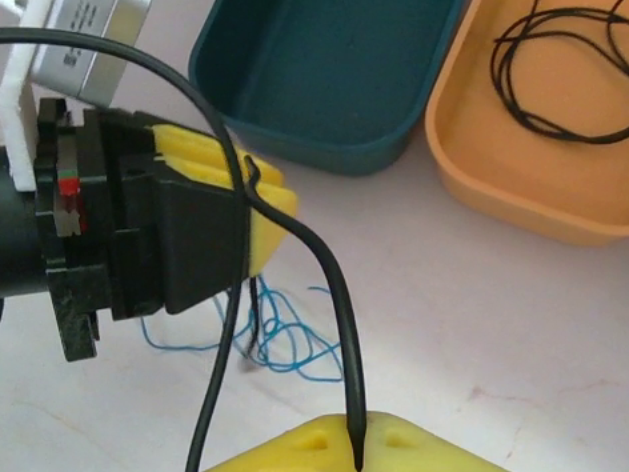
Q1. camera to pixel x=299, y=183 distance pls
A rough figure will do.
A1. 395 millimetres

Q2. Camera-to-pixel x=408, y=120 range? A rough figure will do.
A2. 323 millimetres

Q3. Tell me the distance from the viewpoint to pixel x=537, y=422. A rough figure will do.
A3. 316 millimetres

